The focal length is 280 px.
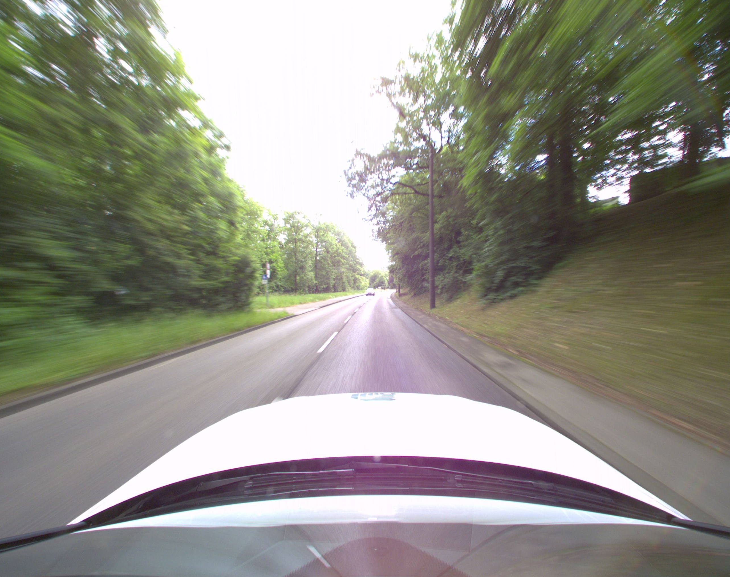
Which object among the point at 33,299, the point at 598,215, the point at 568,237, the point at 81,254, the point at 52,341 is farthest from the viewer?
the point at 598,215

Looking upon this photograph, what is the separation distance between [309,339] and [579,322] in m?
6.97

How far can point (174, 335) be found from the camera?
7490mm

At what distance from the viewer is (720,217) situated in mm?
5629

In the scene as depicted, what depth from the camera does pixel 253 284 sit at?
47.8ft

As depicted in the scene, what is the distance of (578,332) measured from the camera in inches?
213

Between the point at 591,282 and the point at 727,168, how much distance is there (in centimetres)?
474

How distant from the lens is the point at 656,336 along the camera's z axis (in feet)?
13.5

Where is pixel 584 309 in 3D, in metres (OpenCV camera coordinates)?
(4.98, 0.46, 6.19)

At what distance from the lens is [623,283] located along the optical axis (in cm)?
598

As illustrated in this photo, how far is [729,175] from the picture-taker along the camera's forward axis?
2553 mm

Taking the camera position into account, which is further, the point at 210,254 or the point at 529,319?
the point at 210,254

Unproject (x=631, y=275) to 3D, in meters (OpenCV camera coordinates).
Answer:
(5.91, -0.27, 6.03)

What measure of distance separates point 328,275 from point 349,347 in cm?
5076

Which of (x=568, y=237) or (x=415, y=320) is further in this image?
(x=415, y=320)

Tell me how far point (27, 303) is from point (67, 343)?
1271 mm

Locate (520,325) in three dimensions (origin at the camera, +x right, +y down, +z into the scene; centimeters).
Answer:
(416, 98, 733)

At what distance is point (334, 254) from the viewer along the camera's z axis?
6084cm

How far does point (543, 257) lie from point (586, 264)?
313cm

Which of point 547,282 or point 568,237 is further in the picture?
point 568,237

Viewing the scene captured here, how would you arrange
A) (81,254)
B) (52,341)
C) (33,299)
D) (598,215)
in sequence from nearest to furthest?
1. (52,341)
2. (33,299)
3. (81,254)
4. (598,215)

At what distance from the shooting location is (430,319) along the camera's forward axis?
12612 millimetres

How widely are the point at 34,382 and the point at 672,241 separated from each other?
40.1 feet
